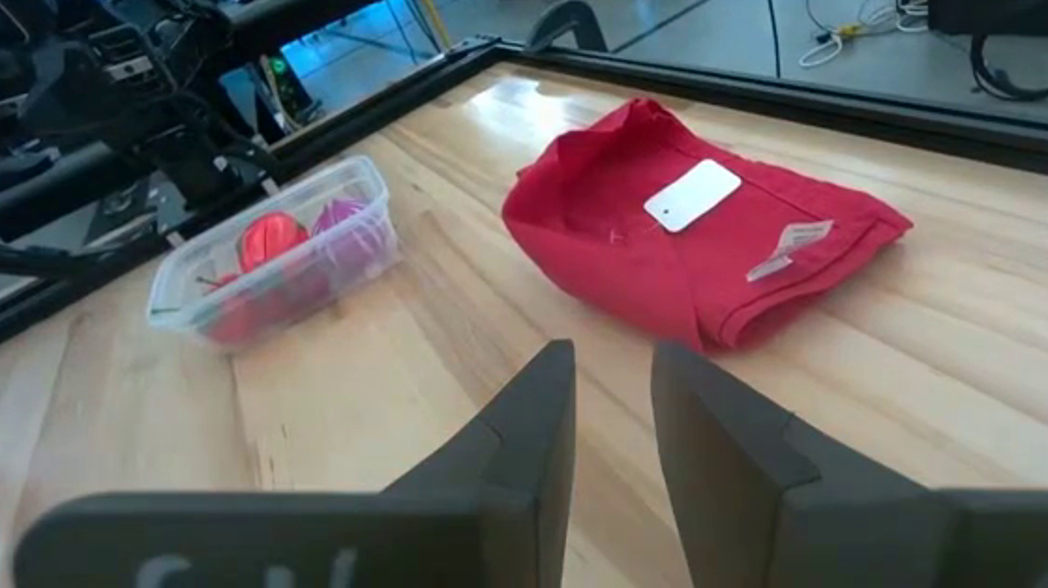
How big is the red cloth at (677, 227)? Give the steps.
Real size ≈ 16.4 cm
Edges: (531, 164), (822, 291)
Apparent size = sqrt((822 - 531)^2 + (291 - 164)^2) = 318 px
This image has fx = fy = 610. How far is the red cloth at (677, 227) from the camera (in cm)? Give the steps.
Depth = focal length * real size / apparent size = 610 * 16.4 / 318 = 31.5 cm
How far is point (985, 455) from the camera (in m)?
0.202
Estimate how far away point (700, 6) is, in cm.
343.1
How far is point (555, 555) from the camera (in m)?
0.078
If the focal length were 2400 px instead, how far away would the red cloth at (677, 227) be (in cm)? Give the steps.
Depth = focal length * real size / apparent size = 2400 * 16.4 / 318 = 123.8 cm
